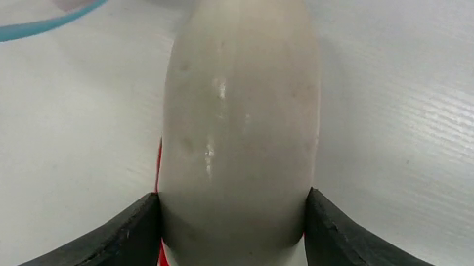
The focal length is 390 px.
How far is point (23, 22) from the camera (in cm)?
27.6
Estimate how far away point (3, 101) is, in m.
0.29
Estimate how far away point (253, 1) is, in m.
0.13
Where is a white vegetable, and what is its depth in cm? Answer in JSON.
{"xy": [241, 109], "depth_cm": 12.6}
